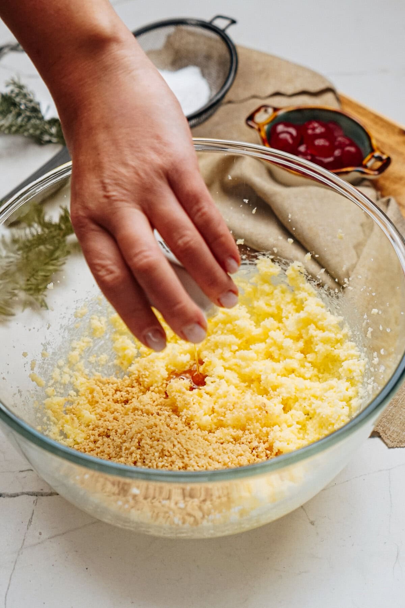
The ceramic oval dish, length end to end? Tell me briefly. Physically, the ceramic oval dish is about 12.0 centimeters in length.
